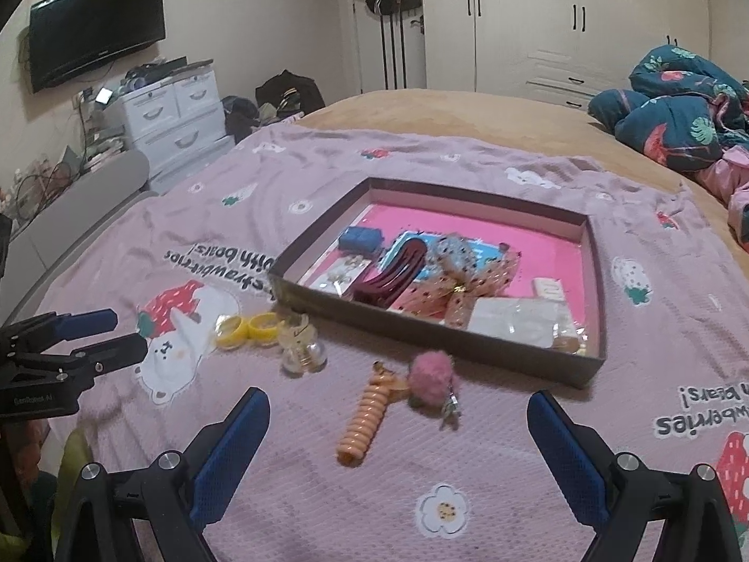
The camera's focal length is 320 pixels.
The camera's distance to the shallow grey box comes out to 0.216 metres.
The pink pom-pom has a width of 0.032 metres.
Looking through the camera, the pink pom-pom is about 0.218 metres away.
